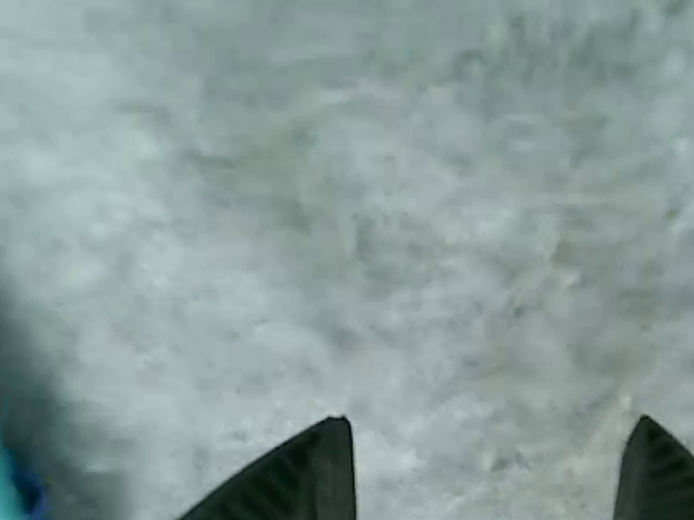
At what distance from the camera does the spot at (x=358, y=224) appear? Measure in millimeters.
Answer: Maybe 134 mm.
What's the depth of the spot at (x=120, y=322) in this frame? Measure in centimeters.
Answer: Approximately 14.4 cm.
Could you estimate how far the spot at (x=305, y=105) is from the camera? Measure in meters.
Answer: It's roughly 0.124 m from the lens.
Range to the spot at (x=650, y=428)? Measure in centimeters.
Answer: It's about 11.7 cm away.
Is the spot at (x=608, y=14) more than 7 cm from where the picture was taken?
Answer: yes
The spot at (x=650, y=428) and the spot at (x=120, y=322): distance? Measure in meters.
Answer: Roughly 0.097 m.
